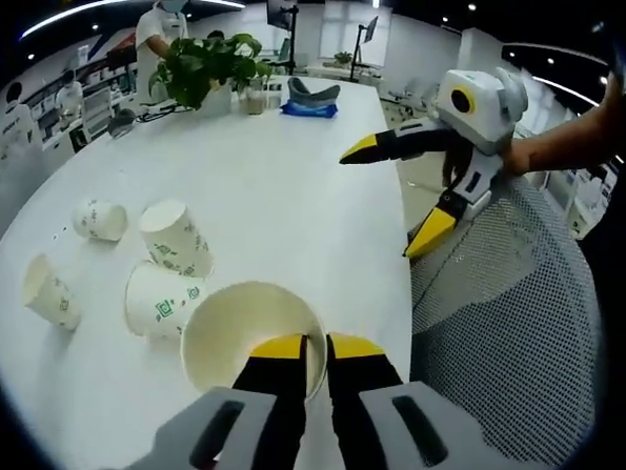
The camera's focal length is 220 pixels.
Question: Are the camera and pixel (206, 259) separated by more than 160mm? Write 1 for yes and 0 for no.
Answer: 1

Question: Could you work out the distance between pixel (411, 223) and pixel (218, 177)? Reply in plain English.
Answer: roughly 1528mm

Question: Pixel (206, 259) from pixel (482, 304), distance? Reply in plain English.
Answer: Roughly 294mm.

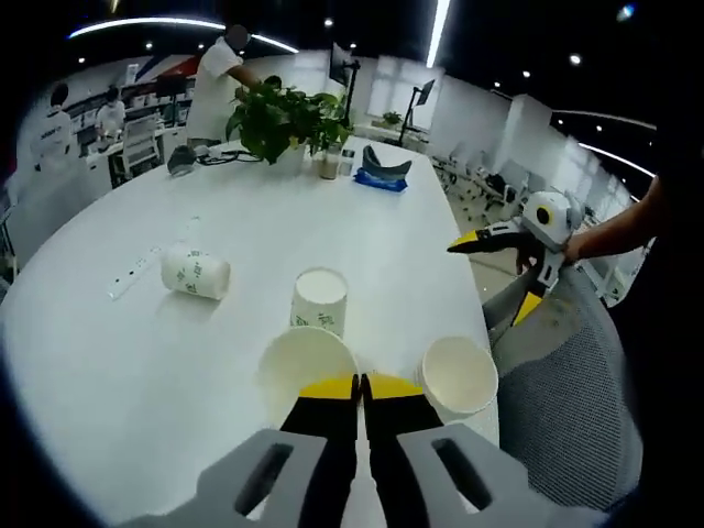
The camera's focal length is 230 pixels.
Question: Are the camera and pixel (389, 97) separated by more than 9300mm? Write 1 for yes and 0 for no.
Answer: 0

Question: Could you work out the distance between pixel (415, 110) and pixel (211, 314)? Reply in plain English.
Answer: roughly 5795mm

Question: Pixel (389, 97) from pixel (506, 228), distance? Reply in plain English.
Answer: Roughly 5684mm.

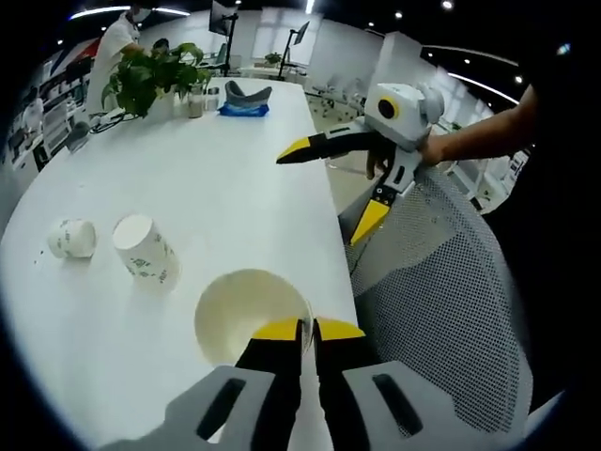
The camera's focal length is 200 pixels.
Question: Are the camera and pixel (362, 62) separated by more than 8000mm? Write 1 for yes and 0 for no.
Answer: 0

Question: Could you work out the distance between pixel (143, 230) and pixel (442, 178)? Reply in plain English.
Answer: roughly 356mm

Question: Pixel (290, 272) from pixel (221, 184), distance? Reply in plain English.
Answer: Roughly 207mm.

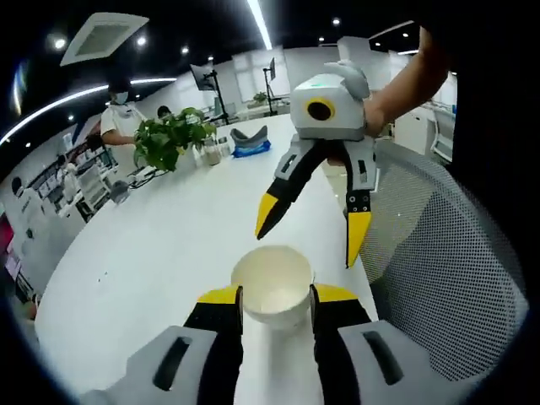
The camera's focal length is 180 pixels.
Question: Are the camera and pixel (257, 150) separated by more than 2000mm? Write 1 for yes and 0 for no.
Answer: 0

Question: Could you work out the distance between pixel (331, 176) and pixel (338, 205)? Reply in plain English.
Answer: roughly 1866mm

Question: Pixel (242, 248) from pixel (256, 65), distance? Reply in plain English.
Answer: Roughly 5945mm.

